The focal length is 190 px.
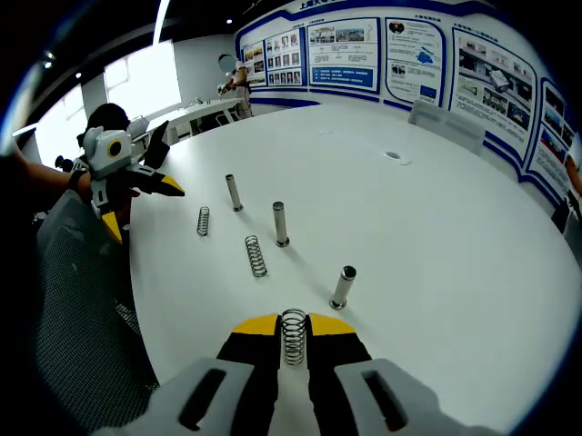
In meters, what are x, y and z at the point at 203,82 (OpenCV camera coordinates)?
(-2.119, -3.292, 3.152)

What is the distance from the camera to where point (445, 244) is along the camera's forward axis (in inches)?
8.45

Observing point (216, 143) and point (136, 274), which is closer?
point (136, 274)

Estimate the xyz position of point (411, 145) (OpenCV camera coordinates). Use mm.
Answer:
(379, -255, 501)

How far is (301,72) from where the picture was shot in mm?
2336

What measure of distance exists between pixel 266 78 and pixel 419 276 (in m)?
4.139

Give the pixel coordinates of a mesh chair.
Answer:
(83, 328)

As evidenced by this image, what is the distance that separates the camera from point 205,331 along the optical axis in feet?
0.499

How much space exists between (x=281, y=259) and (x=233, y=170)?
0.258 meters

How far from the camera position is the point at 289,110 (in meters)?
0.874

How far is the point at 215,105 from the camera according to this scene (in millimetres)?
1745

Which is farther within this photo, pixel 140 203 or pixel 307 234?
pixel 140 203

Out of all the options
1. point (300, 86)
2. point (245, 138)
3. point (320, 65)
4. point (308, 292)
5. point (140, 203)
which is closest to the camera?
point (308, 292)

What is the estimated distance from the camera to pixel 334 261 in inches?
8.33

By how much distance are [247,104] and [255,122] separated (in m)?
1.986

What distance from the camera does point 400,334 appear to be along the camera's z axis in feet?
0.463

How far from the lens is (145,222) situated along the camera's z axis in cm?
27.9

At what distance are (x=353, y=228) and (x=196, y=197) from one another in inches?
10.83
